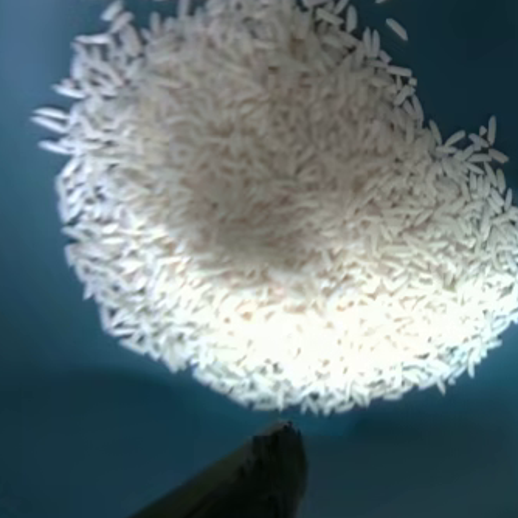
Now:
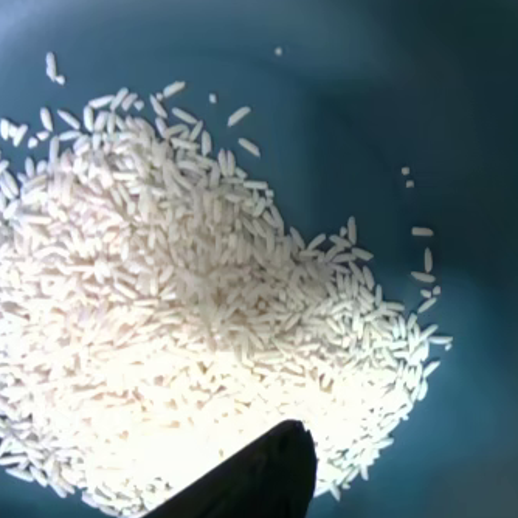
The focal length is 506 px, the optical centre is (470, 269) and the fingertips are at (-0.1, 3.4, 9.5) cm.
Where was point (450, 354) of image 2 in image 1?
out of view
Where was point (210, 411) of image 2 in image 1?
[335, 299]
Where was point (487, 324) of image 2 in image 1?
out of view
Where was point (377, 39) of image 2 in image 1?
out of view
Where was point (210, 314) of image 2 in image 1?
[346, 201]
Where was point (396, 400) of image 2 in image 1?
[510, 304]
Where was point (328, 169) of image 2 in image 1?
[479, 63]
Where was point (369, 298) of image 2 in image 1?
[499, 201]
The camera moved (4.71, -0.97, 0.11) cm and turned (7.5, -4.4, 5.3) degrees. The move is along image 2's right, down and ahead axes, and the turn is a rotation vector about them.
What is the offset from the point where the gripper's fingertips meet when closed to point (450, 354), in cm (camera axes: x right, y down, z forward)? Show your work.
In image 1: out of view, so can't triangulate
Depth by eye ≈ 14.0 cm
Right of the camera = (x − centre x) × depth ÷ focal length = (450 − 470) × 14.0 ÷ 506 = -0.6 cm
Down from the camera = (y − centre y) × depth ÷ focal length = (354 − 269) × 14.0 ÷ 506 = 2.4 cm
From the fingertips = (right, down, depth) − fingertips = (-0.6, 2.4, 14.0) − (-0.1, 3.4, 9.5) = (-0.5, -1.0, 4.5) cm
Between the fingers? no
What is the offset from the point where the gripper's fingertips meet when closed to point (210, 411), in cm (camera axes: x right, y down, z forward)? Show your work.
In image 1: (335, 299)
Lens distortion: small
With the camera's turn undone = (335, 299) rotated by (-7.5, 4.4, -5.3) degrees = (380, 376)
Parallax in x = 380 − 210 = 170 px
Pixels from centre = 380 − 470 = -90 px
Depth = (focal length × move right − pixels from centre × move ahead) ÷ parallax = (506 × 4.71 − (-90) × 0.11) ÷ 170 = (2383.26 − (-9.9)) ÷ 170 = 2393.16 ÷ 170 = 14.1 cm
Right of the camera = (x − centre x) × depth ÷ focal length = (210 − 470) × 14.1 ÷ 506 = -7.2 cm
Down from the camera = (y − centre y) × depth ÷ focal length = (411 − 269) × 14.1 ÷ 506 = 4.0 cm
From the fingertips = (right, down, depth) − fingertips = (-7.2, 4.0, 14.1) − (-0.1, 3.4, 9.5) = (-7.1, 0.6, 4.6) cm
Between the fingers? no
